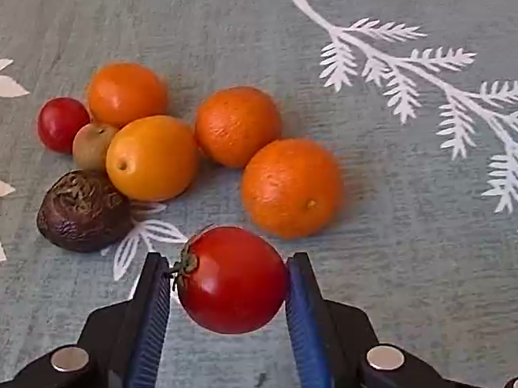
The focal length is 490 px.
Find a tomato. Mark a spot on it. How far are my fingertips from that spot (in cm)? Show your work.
Where the fingertips would meet: pixel (226, 281), depth ≈ 12.9 cm
Tomato: pixel (233, 278), depth ≈ 11.1 cm
Forward = object depth − fingertip depth = 11.1 − 12.9 = -1.8 cm
Right of the fingertips ≈ 0.1 cm
Down from the fingertips ≈ -0.6 cm
Distance = √(forward² + right² + down²) = √((-1.8)² + 0.1² + (-0.6)²) = 1.9 cm
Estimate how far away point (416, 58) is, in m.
0.262
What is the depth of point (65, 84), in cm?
28.8
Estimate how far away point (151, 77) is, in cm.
24.0
